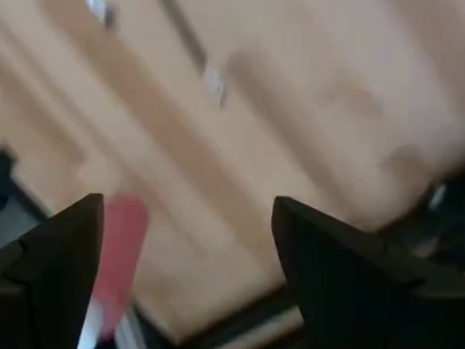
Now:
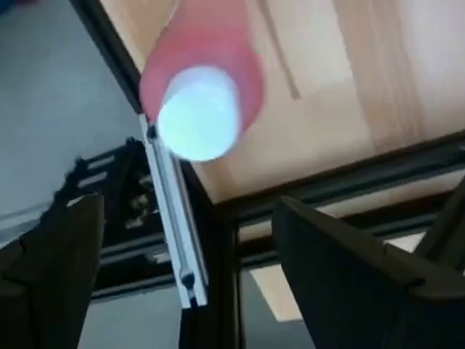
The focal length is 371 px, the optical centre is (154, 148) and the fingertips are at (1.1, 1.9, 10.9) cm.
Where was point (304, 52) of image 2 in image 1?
[197, 227]
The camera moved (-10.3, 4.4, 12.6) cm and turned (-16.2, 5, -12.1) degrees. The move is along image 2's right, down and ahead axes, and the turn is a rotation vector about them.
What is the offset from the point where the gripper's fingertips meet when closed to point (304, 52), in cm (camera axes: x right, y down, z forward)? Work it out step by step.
Match in image 1: (197, 227)
Lens distortion: small
Without the rotation = (197, 227) rotated by (16.2, -5, 12.1) degrees = (158, 125)
Disparity in x = 158 - 304 = -146 px
Pixels from centre = 158 - 154 = 4 px
Depth = (focal length * move right - pixels from centre * move ahead) / disparity = (371 * (-10.3) - 4 * 12.6) / (-146) = (-3821.3 - 50.4) / (-146) = -3871.7 / (-146) = 26.5 cm
Right of the camera = (x - centre x) * depth / focal length = (304 - 154) * 26.5 / 371 = 10.7 cm
Down from the camera = (y - centre y) * depth / focal length = (52 - 148) * 26.5 / 371 = -6.9 cm
Offset = (right, down, depth) - fingertips = (10.7, -6.9, 26.5) - (1.1, 1.9, 10.9) = (9.6, -8.8, 15.6) cm
Would closing now pinch that exact spot? no
